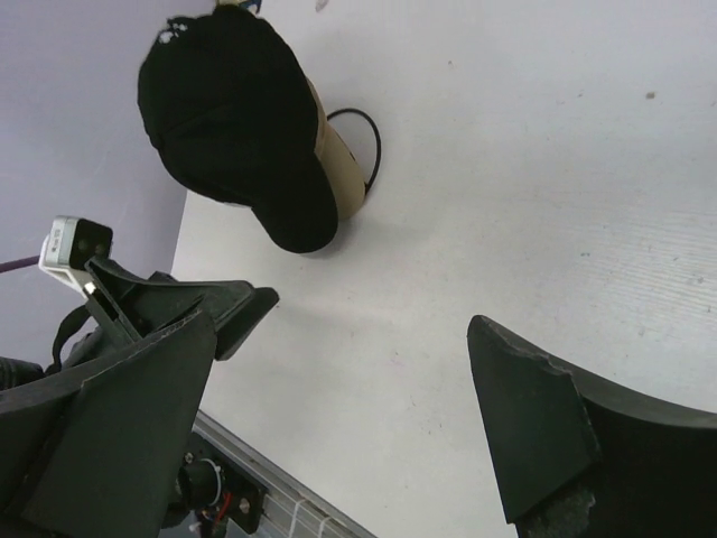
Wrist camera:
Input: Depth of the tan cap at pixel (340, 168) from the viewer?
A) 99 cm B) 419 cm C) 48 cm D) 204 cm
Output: C)
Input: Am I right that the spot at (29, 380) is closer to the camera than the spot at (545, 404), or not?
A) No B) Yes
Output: A)
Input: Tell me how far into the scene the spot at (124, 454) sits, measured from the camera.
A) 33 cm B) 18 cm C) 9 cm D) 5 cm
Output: C)
